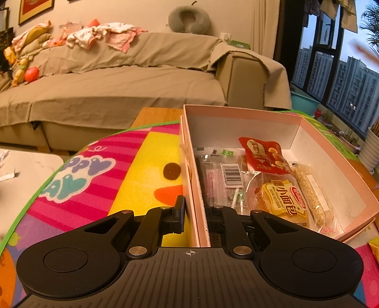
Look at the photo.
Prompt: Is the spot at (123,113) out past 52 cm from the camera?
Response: yes

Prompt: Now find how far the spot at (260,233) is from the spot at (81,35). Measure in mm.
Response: About 1557 mm, straight-line.

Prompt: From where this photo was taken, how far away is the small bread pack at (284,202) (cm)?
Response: Roughly 14.1 cm from the viewpoint.

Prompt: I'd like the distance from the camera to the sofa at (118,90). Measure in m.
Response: About 0.722 m.

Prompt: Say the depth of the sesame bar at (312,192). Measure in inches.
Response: 6.6 in.

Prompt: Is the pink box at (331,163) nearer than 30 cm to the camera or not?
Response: yes

